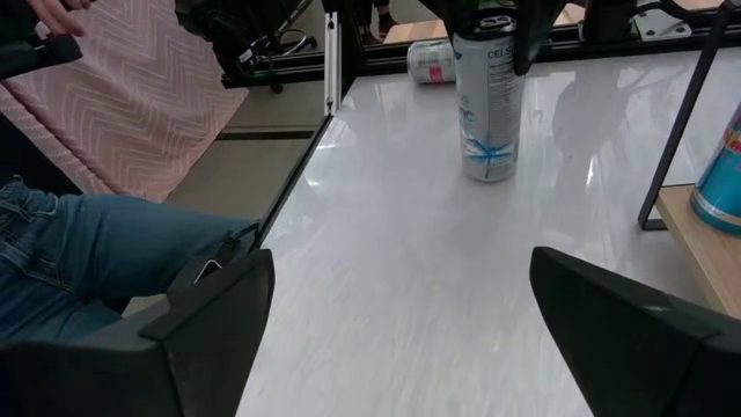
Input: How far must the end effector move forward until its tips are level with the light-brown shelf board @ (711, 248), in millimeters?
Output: approximately 128 mm
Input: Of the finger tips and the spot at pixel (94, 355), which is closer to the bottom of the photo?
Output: the spot at pixel (94, 355)
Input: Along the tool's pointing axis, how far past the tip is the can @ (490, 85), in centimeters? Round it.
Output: approximately 23 cm
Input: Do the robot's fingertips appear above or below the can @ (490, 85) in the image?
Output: below
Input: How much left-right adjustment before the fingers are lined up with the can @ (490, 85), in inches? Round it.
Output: right by 4 in
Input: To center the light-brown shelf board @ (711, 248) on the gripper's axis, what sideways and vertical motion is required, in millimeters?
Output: right by 218 mm / down by 56 mm
